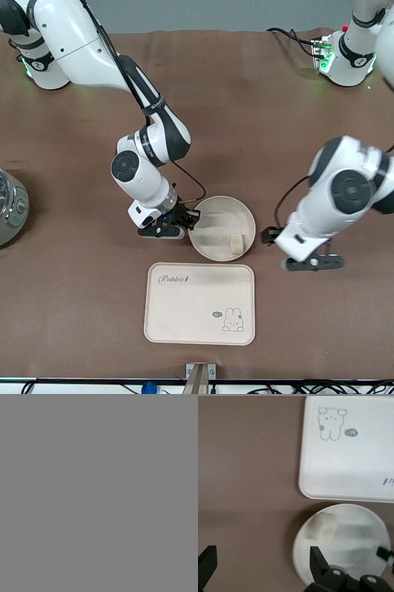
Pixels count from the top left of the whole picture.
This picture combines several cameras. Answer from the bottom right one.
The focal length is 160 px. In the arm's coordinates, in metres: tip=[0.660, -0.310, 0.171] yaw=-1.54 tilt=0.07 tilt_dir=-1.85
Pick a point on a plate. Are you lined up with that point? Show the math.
Plate: pixel (357, 535)
Going straight down, the gripper lands at: (262, 515)
Error right in the image ≈ 0.214 m
Error up in the image ≈ -0.054 m
Image right, in the arm's axes = (cos(yaw), sin(yaw)) = (cos(-1.54), sin(-1.54)) = (0.031, -1.000)
Image up, in the arm's axes = (-sin(yaw), cos(yaw)) = (1.000, 0.031)
Move = error right × image right + error up × image up = 0.214 × (0.031, -1.000) + (-0.054) × (1.000, 0.031) = (-0.047, -0.216) m
New position = tip + move = (0.660, -0.310) + (-0.047, -0.216) = (0.613, -0.526) m
Length of the move = √((-0.047)² + (-0.216)²) = 0.221 m
Lined up (within 0.02 m)? 0.221 ≥ 0.02, so no
